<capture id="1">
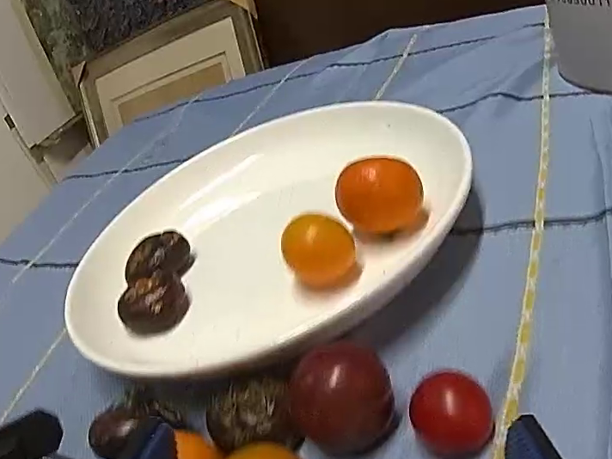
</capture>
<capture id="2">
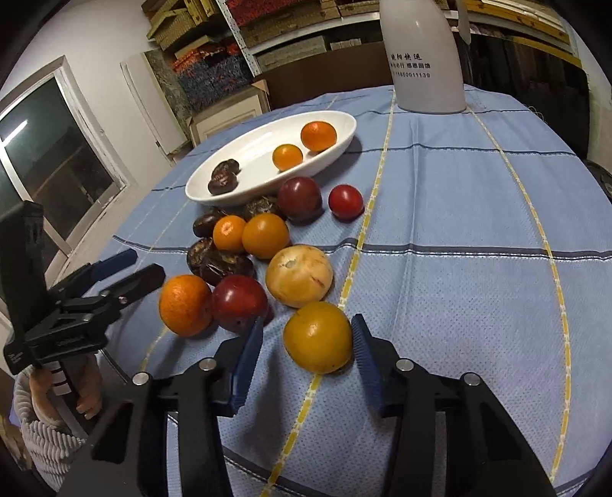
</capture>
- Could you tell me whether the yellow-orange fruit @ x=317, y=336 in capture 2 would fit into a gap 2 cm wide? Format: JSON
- {"result": false}
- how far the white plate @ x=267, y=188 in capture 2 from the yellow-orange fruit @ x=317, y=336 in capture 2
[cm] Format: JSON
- {"result_cm": 16.0}
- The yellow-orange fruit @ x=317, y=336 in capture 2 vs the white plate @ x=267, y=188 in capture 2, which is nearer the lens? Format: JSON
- {"result": "yellow-orange fruit"}
